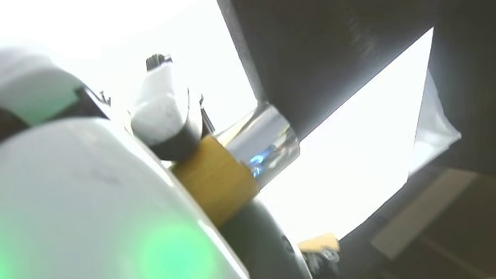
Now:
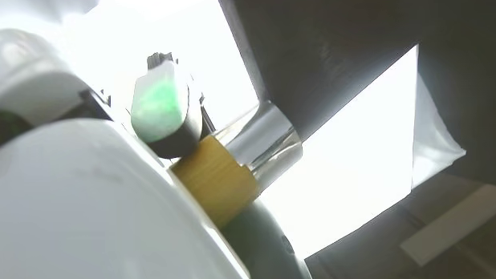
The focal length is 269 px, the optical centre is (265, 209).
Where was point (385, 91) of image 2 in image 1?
[402, 67]
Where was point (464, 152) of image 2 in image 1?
[459, 135]
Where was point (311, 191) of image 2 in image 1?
[322, 181]
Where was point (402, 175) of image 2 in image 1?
[403, 162]
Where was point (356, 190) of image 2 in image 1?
[363, 179]
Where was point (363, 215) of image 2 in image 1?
[366, 206]
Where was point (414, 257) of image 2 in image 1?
[384, 252]
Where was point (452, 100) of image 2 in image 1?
[453, 81]
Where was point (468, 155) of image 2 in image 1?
[459, 139]
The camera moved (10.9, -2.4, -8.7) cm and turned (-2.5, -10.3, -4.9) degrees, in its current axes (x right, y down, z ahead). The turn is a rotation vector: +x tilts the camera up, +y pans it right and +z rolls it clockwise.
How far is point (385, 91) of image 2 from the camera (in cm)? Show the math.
In image 1: (402, 67)
Lens distortion: too large to triangulate
Depth: about 46.1 cm
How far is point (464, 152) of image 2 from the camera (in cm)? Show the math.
In image 1: (459, 135)
Lens distortion: too large to triangulate
Depth: about 59.2 cm
